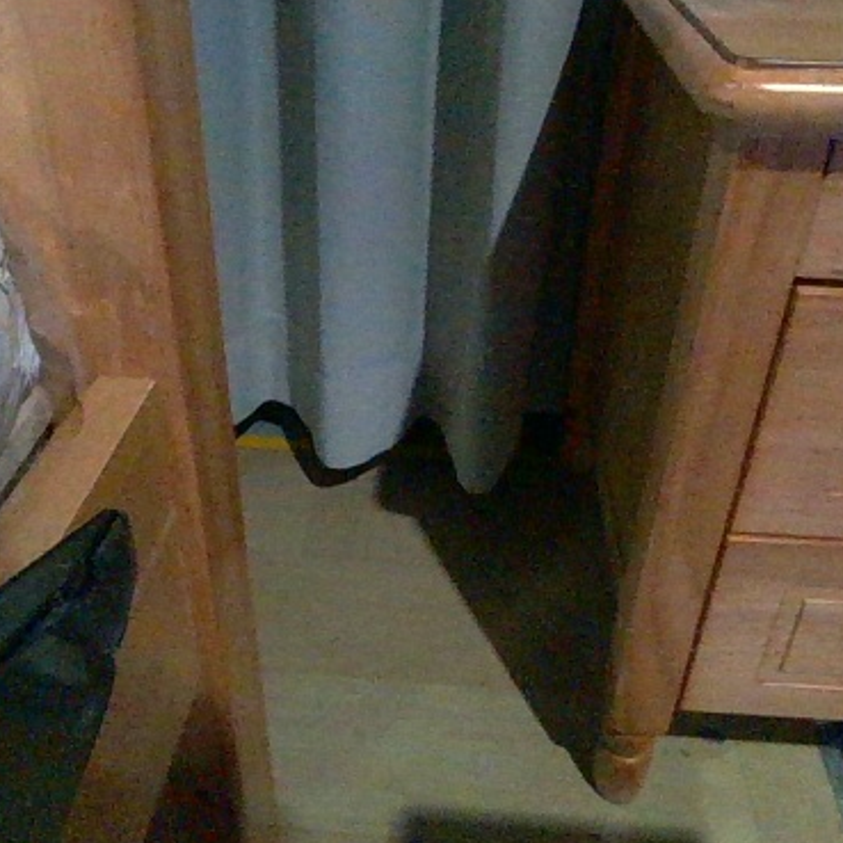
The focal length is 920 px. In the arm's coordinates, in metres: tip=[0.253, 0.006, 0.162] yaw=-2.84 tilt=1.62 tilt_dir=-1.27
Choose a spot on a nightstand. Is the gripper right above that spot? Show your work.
Nightstand: at (755, 53)
Where the gripper would land: below the picture
Gap right in the picture ≈ 0.119 m
Gap up in the picture ≈ 0.272 m
Picture right, in the arm's axes = (cos(yaw), sin(yaw)) = (cos(-2.84), sin(-2.84)) = (-0.955, -0.297)
Picture up, in the arm's axes = (-sin(yaw), cos(yaw)) = (0.297, -0.955)
Move = gap right × picture right + gap up × picture up = 0.119 × (-0.955, -0.297) + 0.272 × (0.297, -0.955) = (-0.033, -0.295) m
Goal = tip + move = (0.253, 0.006) + (-0.033, -0.295) = (0.220, -0.289) m
Length of the move = √((-0.033)² + (-0.295)²) = 0.297 m
Lined up (within 0.02 m)? 0.297 ≥ 0.02, so no
